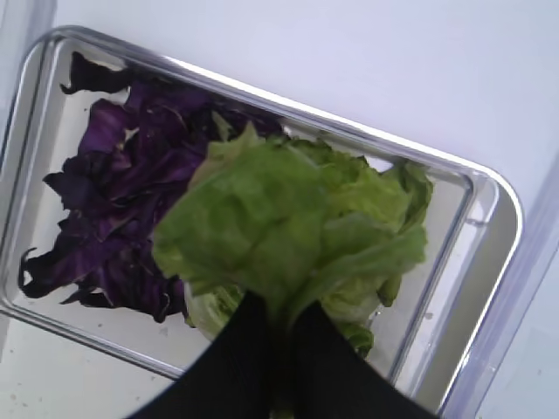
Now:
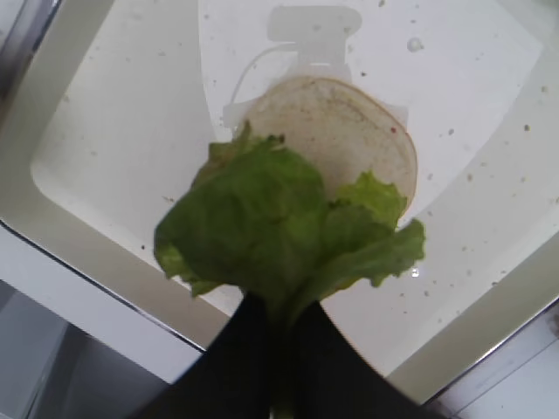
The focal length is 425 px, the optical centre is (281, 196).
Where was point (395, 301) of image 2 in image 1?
out of view
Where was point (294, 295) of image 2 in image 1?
on the gripper
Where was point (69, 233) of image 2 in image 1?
out of view
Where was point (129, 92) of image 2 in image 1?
out of view
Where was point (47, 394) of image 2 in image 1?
out of view
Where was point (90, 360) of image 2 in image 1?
out of view
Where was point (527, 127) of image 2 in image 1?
out of view
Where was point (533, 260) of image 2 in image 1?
out of view
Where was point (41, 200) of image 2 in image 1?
out of view
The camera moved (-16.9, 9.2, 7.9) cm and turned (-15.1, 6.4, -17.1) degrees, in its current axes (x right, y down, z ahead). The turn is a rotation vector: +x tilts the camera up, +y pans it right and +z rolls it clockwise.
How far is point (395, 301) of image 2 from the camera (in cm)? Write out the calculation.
Same point in image 1: out of view, so can't triangulate
Estimated depth: about 23.8 cm
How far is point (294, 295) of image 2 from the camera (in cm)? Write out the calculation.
Same point in image 1: it moves with the camera, so can't triangulate
Estimated depth: about 9.9 cm
